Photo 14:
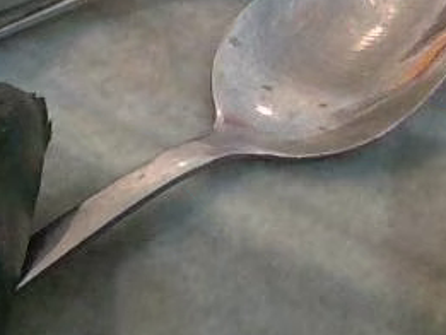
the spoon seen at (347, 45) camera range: 12.2 cm
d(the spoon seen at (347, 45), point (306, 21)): 0.9 cm
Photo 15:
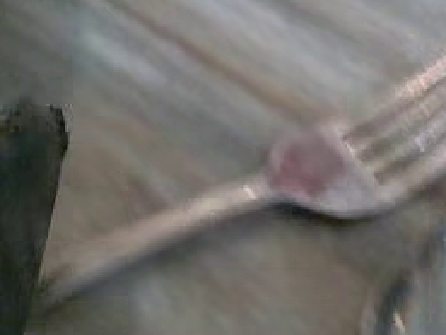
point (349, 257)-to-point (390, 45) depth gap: 4.6 cm
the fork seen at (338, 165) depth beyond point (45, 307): 2.9 cm
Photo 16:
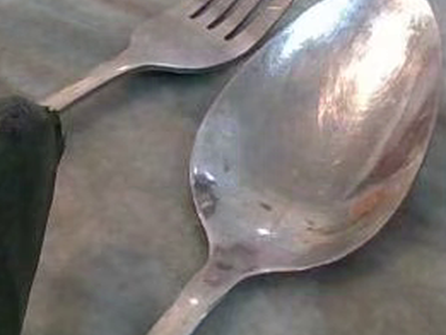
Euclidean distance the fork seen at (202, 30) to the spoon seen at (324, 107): 4.5 cm
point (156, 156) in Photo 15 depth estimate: 14.0 cm
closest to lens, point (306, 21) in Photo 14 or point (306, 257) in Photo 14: point (306, 257) in Photo 14
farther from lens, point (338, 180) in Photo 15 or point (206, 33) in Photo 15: point (206, 33) in Photo 15
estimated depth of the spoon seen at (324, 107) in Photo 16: 12.8 cm
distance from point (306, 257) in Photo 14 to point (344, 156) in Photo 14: 2.2 cm
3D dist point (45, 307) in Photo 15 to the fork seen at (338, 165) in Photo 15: 6.5 cm
